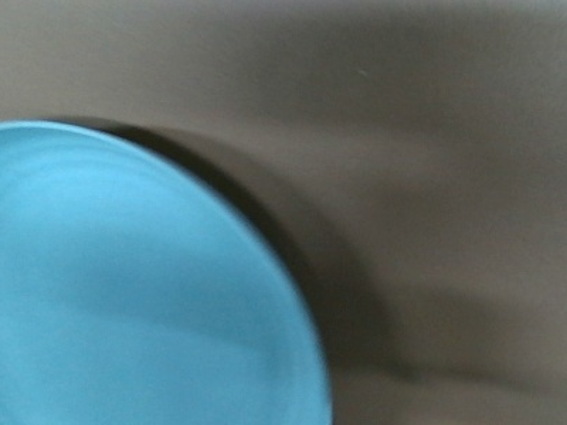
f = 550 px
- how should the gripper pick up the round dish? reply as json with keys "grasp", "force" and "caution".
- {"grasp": "pinch the rim from the side", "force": "gentle but firm", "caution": "keep it level and don't let it slip"}
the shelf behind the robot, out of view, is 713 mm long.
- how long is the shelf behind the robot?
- 713 mm long
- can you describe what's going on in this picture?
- a smooth round dish is partly in view at the lower left, resting on a plain surface with a dark shadow along its edge. the shot is blurry and the rest of the surface looks mostly empty.
- Does the camera see the spot at pixel x=121, y=94 from a shorter distance than the blue plate located at x=101, y=344? Return a boolean.
- true
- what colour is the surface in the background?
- it's a dull greyish brown.
- Let me know the depth of the spot at pixel x=272, y=269.
- 20.0 cm
